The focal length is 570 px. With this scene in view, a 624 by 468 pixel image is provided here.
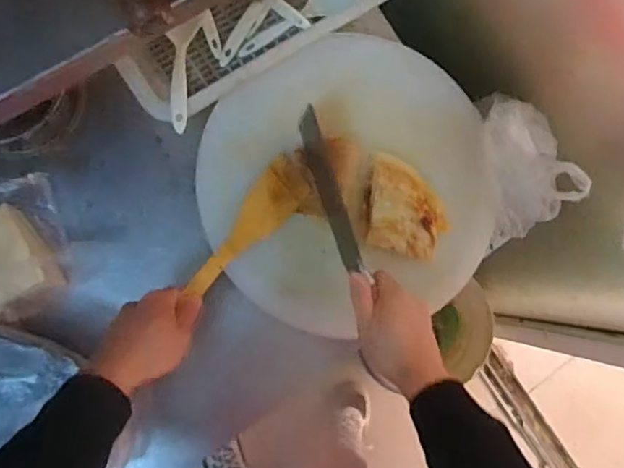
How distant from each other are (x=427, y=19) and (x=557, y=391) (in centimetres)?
134.1

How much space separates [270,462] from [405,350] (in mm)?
976

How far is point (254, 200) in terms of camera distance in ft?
2.160

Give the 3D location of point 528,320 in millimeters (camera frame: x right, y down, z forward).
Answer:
(425, 168, 1091)

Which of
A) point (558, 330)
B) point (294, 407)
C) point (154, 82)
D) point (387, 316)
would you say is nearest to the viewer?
point (387, 316)

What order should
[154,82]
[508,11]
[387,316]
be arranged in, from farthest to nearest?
[154,82] > [508,11] > [387,316]

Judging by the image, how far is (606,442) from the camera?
64.58 inches

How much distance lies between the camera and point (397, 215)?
683 mm

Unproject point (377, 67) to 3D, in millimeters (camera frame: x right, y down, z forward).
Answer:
(80, -205, 690)

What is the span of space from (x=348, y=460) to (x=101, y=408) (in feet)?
3.339

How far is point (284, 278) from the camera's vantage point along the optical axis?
669mm

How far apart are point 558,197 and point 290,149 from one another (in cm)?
34.5

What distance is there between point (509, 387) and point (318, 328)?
42.46 inches

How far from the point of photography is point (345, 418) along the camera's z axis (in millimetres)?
1398

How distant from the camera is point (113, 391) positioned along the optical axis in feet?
1.599

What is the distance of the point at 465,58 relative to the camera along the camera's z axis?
74.7 cm

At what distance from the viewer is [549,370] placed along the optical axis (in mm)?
1685

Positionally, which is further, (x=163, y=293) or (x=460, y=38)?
(x=460, y=38)

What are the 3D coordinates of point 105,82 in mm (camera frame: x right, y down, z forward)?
(-251, -185, 701)

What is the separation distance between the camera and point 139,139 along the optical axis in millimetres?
716

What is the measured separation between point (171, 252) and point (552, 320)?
693 millimetres

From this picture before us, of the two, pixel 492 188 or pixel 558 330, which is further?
pixel 558 330

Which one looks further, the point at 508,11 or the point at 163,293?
the point at 508,11
